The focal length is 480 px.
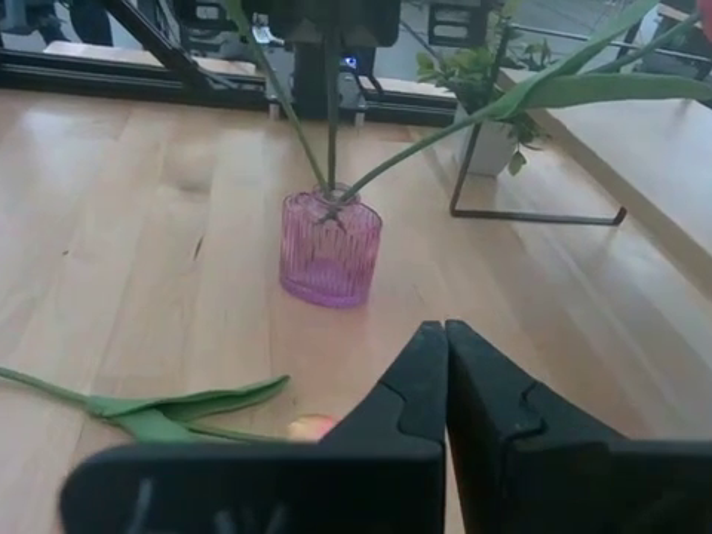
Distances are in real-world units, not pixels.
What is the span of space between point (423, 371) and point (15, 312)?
31.6 centimetres

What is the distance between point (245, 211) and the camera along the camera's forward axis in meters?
0.428

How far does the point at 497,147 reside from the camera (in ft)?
1.673

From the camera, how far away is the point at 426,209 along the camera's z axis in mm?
476

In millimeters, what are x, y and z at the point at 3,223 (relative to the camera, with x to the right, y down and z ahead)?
(-255, -32, 372)

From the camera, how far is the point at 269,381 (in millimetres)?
282

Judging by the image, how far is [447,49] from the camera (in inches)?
11.88

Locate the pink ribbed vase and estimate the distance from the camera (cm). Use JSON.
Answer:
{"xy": [330, 248], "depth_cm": 32.1}

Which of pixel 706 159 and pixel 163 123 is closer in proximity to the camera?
pixel 706 159

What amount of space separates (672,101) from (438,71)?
0.771ft

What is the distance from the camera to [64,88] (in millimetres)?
558

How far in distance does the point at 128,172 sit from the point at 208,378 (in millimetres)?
252

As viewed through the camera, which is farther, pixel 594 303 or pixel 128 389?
pixel 594 303

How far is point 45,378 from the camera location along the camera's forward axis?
274 mm

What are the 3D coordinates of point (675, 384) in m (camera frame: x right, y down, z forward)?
(0.233, 0.086, 0.331)

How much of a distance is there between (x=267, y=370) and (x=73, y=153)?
1.029ft

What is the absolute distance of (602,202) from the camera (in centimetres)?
54.5

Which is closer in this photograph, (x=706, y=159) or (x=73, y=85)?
(x=706, y=159)
